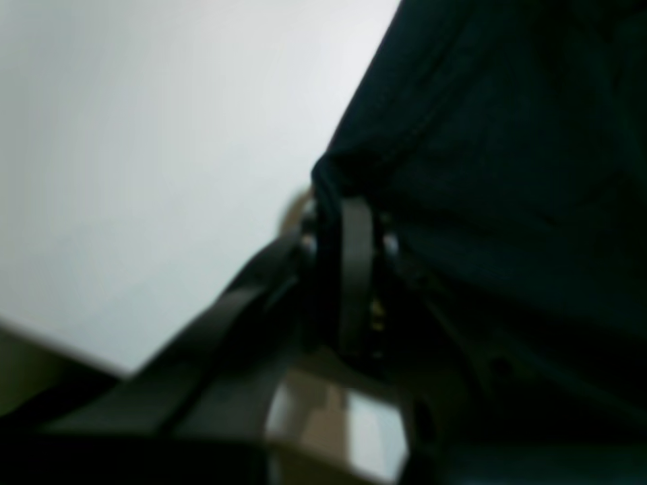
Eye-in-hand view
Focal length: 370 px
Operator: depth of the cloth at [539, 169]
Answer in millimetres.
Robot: about 144mm
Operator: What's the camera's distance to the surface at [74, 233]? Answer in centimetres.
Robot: about 12.9cm
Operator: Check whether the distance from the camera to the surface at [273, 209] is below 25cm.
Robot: yes
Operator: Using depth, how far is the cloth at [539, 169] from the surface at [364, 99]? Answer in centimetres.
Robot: about 7.6cm
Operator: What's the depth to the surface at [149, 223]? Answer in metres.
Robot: about 0.131m
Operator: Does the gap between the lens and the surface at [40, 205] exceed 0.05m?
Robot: yes
